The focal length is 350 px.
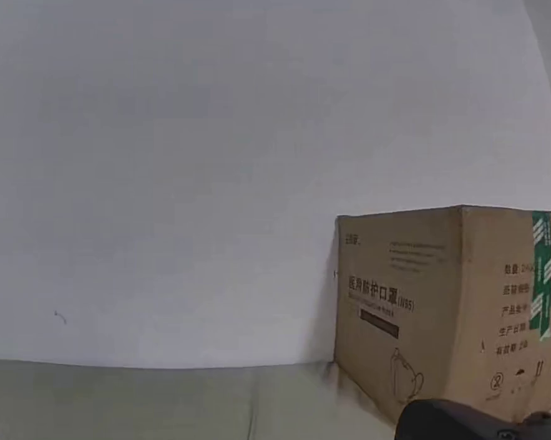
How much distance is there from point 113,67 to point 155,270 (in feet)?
2.291

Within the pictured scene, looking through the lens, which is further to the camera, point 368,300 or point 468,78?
point 468,78

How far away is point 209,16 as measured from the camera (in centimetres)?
111.2

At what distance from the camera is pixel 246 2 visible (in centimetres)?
114.4

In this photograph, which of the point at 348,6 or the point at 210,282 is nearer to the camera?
the point at 210,282

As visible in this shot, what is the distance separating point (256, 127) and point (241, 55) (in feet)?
0.869

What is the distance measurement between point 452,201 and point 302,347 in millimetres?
797

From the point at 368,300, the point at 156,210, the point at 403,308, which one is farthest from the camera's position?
the point at 156,210

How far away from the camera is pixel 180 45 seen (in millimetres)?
1087

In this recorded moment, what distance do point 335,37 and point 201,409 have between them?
1.289 meters

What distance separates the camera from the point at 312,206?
46.48 inches

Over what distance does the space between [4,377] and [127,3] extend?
1.336m

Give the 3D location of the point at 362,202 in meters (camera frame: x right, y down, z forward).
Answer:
(0.305, -0.062, 1.222)

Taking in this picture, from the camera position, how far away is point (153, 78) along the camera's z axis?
106.4 centimetres

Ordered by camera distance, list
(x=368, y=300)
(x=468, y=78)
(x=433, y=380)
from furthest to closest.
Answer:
1. (x=468, y=78)
2. (x=368, y=300)
3. (x=433, y=380)

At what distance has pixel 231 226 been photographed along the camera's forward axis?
1116 millimetres

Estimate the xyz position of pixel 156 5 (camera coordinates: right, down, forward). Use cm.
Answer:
(-38.0, -77.8, 107.0)

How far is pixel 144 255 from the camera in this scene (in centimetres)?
104.7

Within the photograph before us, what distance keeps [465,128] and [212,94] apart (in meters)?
1.021

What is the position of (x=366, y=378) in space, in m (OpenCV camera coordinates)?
(0.273, 0.436, 0.925)

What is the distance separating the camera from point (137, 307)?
1034mm

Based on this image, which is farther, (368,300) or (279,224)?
(279,224)

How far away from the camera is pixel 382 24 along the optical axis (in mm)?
1266
